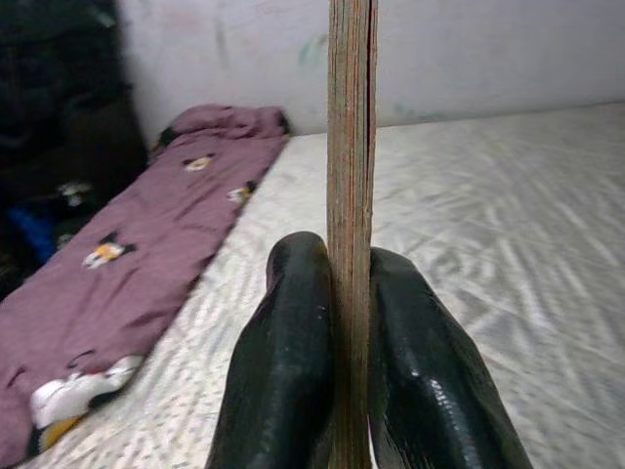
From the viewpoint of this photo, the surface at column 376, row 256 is 0.082 m away.
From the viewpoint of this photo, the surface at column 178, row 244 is 0.869 m away.
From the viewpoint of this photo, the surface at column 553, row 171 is 0.930 m away.
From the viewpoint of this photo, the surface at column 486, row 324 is 0.571 m away.
